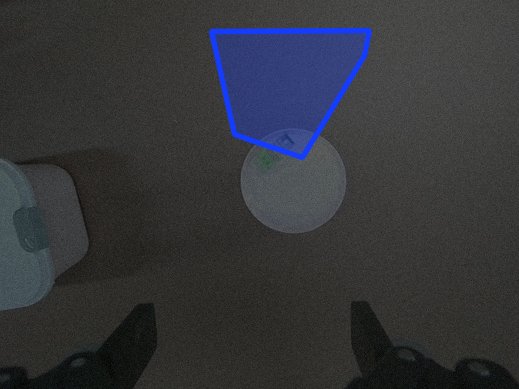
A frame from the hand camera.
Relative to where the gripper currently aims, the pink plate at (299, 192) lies 57 mm to the right and 2 mm up.
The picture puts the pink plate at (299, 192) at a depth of 596 mm.
